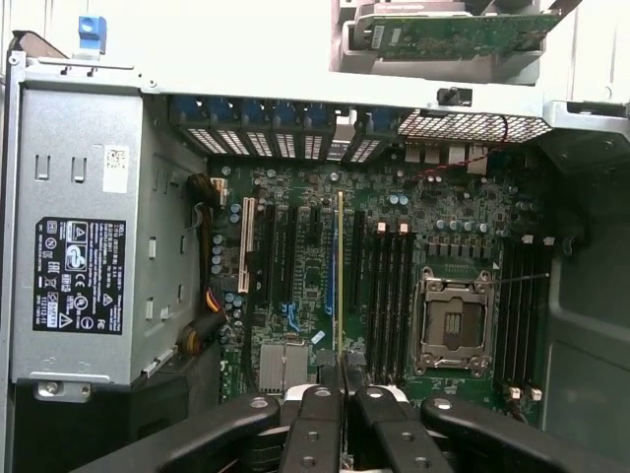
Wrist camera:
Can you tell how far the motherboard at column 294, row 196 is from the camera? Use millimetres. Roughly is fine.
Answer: 360 millimetres
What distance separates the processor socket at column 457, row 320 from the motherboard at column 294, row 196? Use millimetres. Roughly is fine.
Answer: 191 millimetres
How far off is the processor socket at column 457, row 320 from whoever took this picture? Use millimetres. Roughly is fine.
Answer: 363 millimetres
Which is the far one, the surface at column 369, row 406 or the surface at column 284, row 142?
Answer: the surface at column 284, row 142
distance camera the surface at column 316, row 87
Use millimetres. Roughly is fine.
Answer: 210 millimetres
